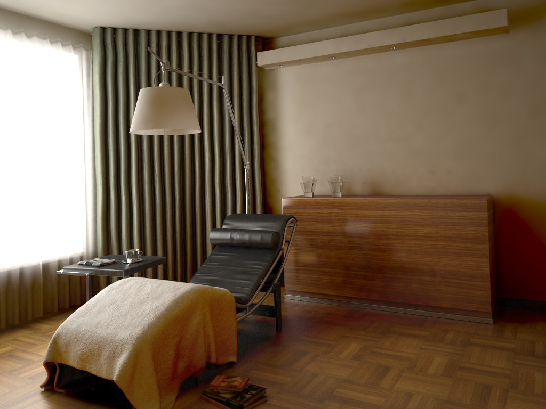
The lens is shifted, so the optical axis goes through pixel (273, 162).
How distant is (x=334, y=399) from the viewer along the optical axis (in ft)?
7.65

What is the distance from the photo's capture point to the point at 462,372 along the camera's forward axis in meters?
2.59

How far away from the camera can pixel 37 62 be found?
3820mm

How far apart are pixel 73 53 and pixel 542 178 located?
3999 mm

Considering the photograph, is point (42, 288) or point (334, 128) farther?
point (334, 128)

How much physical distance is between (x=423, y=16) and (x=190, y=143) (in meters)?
2.36

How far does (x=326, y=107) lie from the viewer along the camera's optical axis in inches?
176

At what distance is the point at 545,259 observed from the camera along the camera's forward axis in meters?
3.57

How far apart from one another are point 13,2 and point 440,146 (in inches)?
140

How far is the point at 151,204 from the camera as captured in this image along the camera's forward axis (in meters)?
4.29

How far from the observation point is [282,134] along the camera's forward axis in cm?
470

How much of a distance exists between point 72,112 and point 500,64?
3.57 meters

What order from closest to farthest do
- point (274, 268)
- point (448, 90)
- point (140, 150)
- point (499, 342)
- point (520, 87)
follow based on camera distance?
1. point (499, 342)
2. point (520, 87)
3. point (448, 90)
4. point (140, 150)
5. point (274, 268)

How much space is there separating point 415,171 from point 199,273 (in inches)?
79.0

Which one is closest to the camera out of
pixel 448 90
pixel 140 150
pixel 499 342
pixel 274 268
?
pixel 499 342

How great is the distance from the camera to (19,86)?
3.69m

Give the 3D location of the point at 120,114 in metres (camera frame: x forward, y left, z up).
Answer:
(4.24, 1.38, 0.43)

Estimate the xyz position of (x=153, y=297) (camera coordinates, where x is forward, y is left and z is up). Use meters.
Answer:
(2.54, 0.65, -0.73)

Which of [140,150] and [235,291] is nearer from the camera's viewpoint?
[235,291]

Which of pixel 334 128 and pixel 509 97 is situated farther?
pixel 334 128

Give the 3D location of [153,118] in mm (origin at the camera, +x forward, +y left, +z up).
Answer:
(2821, 717, 262)

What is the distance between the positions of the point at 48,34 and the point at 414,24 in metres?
3.13

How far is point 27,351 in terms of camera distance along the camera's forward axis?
3099 millimetres
